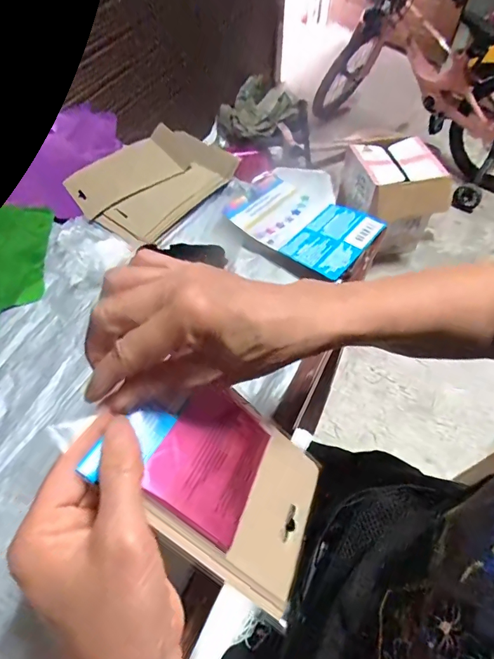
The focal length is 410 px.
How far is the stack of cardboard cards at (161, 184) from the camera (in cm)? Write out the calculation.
Endpoints: (91, 221), (196, 137)
Physical span ≈ 19.3 cm
Span in the image = √((196 - 91)² + (221 - 137)²) = 134 px
Depth = focal length × physical span / span in the image = 410 × 19.3 / 134 = 59.1 cm
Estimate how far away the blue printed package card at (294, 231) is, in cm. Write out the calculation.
Endpoints: (252, 179), (365, 266)
Physical span ≈ 18.5 cm
Span in the image = √((365 - 252)² + (266 - 179)²) = 143 px
Depth = focal length × physical span / span in the image = 410 × 18.5 / 143 = 53.0 cm
